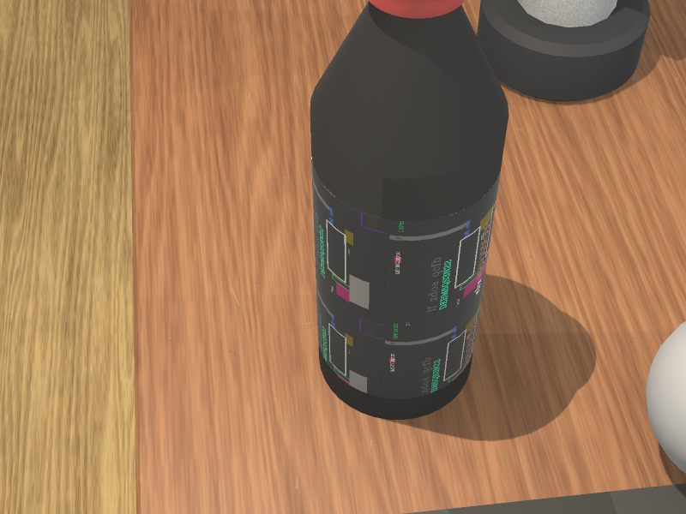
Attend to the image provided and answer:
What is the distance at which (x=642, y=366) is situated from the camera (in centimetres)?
43.0

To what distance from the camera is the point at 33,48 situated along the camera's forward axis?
6.507ft

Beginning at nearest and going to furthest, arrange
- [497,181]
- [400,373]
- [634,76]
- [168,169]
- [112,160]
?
[497,181], [400,373], [168,169], [634,76], [112,160]

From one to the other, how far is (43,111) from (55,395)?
0.596m

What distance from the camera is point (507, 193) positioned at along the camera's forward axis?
1.615 ft

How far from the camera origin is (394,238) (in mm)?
334

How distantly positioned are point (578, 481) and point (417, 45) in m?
0.185

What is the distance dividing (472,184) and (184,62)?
270 mm

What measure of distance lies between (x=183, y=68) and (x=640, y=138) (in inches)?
9.03

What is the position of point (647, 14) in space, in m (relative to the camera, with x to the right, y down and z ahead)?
(0.149, -0.118, 0.525)

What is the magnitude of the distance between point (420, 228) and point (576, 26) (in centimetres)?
22.8

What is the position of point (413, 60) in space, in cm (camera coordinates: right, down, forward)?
(2.0, -5.5, 29.9)

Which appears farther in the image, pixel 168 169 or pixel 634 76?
pixel 634 76

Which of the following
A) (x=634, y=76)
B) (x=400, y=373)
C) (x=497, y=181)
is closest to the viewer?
(x=497, y=181)

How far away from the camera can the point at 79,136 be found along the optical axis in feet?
6.003

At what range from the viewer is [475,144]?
0.316 meters

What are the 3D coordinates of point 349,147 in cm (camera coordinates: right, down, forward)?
(0.2, -3.2, 31.6)

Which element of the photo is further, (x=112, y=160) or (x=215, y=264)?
(x=112, y=160)

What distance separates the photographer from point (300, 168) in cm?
50.3

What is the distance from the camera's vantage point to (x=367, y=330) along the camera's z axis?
37.4 cm

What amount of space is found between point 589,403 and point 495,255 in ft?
0.266

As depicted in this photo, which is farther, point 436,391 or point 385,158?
point 436,391

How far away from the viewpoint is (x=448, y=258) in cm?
34.5
